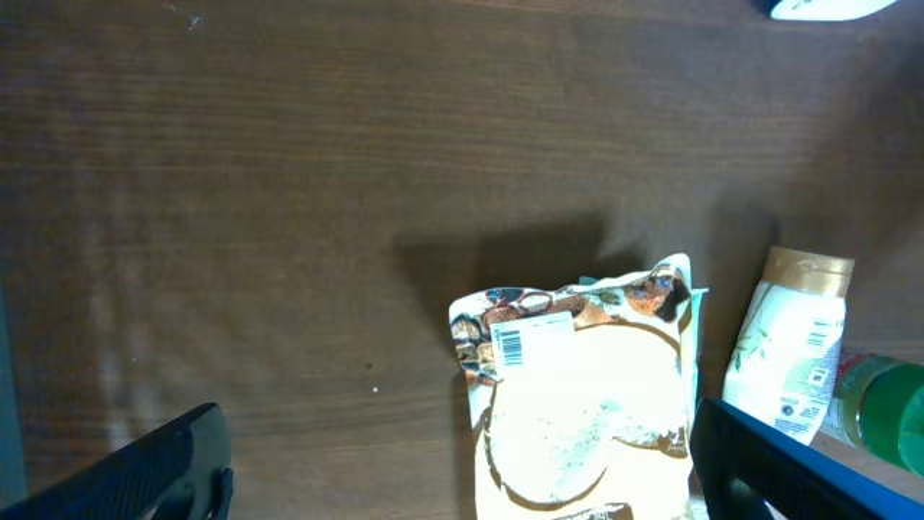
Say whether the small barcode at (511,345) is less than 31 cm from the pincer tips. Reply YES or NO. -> YES
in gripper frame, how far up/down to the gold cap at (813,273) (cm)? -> Go 7 cm down.
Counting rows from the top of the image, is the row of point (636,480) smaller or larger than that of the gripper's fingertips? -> The row number is larger for point (636,480).
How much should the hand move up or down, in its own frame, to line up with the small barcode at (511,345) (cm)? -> Move 10 cm down.
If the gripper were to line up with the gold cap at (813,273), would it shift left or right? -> From what I can see, right.
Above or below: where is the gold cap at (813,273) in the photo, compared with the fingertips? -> In the photo, the gold cap at (813,273) is above the fingertips.
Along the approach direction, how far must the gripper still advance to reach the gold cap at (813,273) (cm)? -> 20 cm or so.
